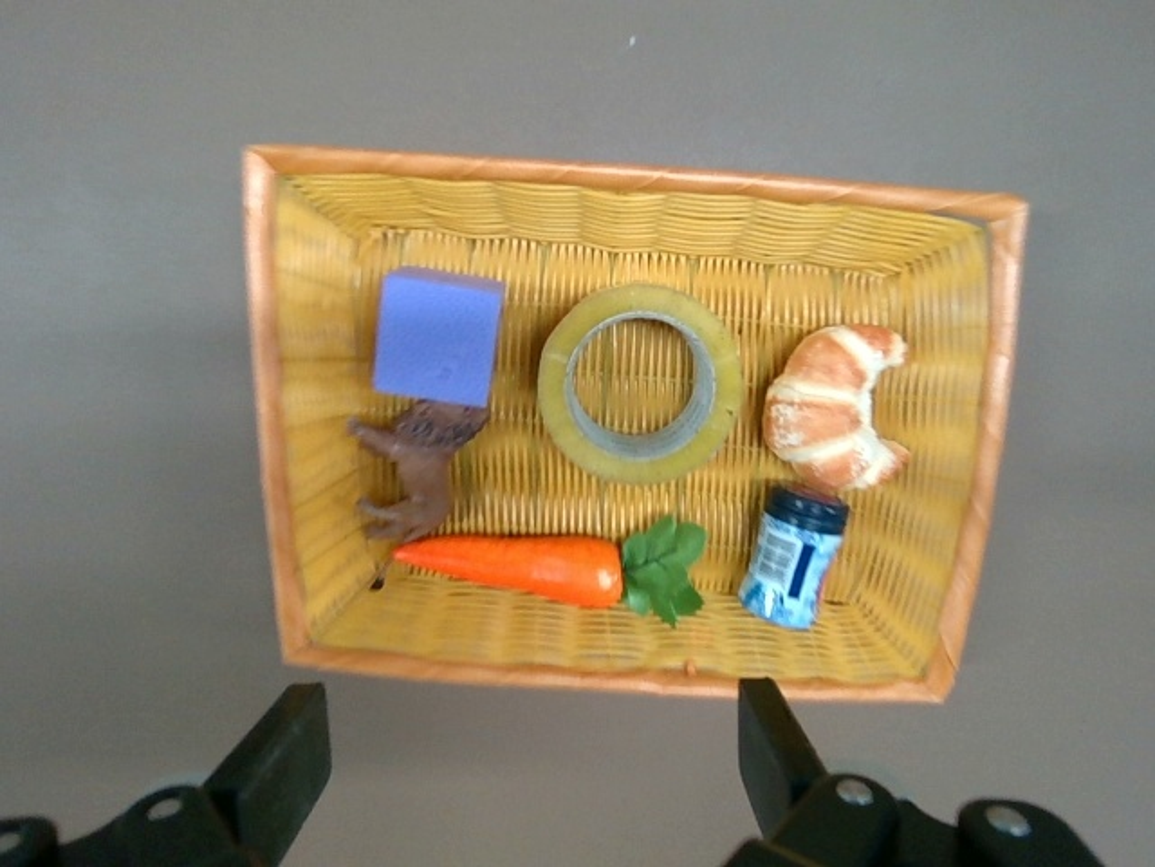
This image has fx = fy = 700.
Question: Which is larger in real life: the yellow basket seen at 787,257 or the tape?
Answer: The yellow basket

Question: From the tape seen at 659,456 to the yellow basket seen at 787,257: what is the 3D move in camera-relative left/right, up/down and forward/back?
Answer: Right: 7.5 centimetres / up: 11.4 centimetres / forward: 1.0 centimetres

